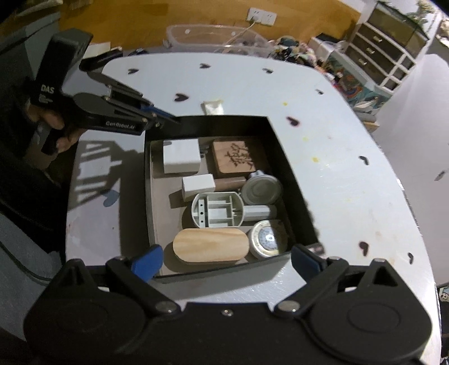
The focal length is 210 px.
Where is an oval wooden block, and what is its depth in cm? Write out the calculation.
Location: (194, 245)
Edges: (172, 246), (248, 244)
Span in the image = sqrt((248 - 172)^2 + (246 - 244)^2) = 76 px
Physical span ≈ 9.0 cm
Depth = focal length * physical span / span in the image = 210 * 9.0 / 76 = 24.9 cm
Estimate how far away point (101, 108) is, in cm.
16.6
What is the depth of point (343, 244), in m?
0.307
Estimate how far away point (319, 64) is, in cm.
100.8
